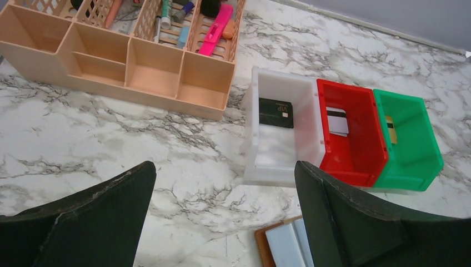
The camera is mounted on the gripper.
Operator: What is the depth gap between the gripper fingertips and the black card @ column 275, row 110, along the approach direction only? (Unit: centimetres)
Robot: 26 centimetres
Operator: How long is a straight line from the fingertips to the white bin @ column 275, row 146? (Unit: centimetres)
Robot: 31 centimetres
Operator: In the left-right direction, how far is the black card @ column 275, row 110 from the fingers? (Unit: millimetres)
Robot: Right 83 millimetres
